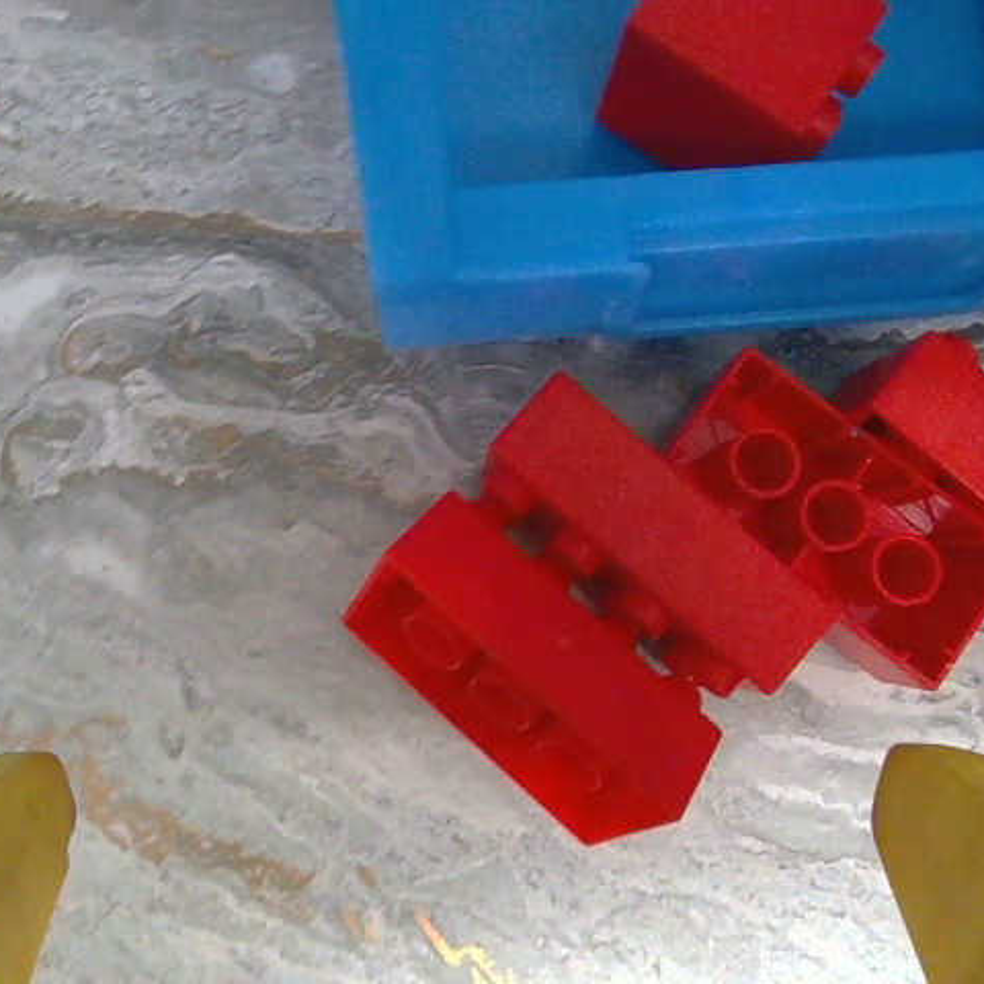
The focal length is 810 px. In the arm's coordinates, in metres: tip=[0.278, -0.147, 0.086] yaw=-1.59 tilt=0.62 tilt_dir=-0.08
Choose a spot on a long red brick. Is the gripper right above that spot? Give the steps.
Long red brick: pixel (519, 700)
Going straight down, the gripper lands at: (456, 736)
Error right in the image ≈ 0.011 m
Error up in the image ≈ 0.008 m
Image right, in the arm's axes = (cos(yaw), sin(yaw)) = (cos(-1.59), sin(-1.59)) = (-0.019, -1.000)
Image up, in the arm's axes = (-sin(yaw), cos(yaw)) = (1.000, -0.019)
Move = error right × image right + error up × image up = 0.011 × (-0.019, -1.000) + 0.008 × (1.000, -0.019) = (0.008, -0.011) m
Target = tip + move = (0.278, -0.147) + (0.008, -0.011) = (0.286, -0.158) m
Length of the move = √(0.008² + (-0.011)²) = 0.014 m
Lined up (within 0.02 m)? 0.014 < 0.02, so yes
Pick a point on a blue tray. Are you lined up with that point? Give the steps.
Blue tray: pixel (714, 259)
Going straight down, the gripper lands at: (456, 736)
Error right in the image ≈ 0.040 m
Error up in the image ≈ 0.076 m
Image right, in the arm's axes = (cos(yaw), sin(yaw)) = (cos(-1.59), sin(-1.59)) = (-0.019, -1.000)
Image up, in the arm's axes = (-sin(yaw), cos(yaw)) = (1.000, -0.019)
Move = error right × image right + error up × image up = 0.040 × (-0.019, -1.000) + 0.076 × (1.000, -0.019) = (0.075, -0.041) m
Target = tip + move = (0.278, -0.147) + (0.075, -0.041) = (0.353, -0.188) m
Length of the move = √(0.075² + (-0.041)²) = 0.085 m
Lined up (within 0.02 m)? 0.085 ≥ 0.02, so no
